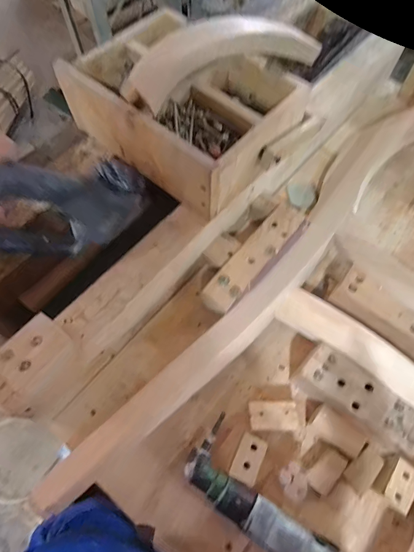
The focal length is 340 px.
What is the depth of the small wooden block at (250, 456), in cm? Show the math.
Edges: (256, 436), (240, 481)
Physical span ~ 6.5 cm
Span in pixels = sqrt((256 - 240)**2 + (481 - 436)**2) = 48 px
Depth = focal length * physical span / span in pixels = 340 * 6.5 / 48 = 46.0 cm
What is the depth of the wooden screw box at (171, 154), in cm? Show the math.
Edges: (57, 60), (241, 191)
Physical span ~ 34.4 cm
Span in pixels = sqrt((241 - 57)**2 + (191 - 60)**2) = 226 px
Depth = focal length * physical span / span in pixels = 340 * 34.4 / 226 = 51.8 cm
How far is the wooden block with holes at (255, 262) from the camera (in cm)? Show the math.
Edges: (294, 208), (208, 307)
Physical span ~ 21.8 cm
Span in pixels = sqrt((294 - 208)**2 + (307 - 208)**2) = 131 px
Depth = focal length * physical span / span in pixels = 340 * 21.8 / 131 = 56.6 cm
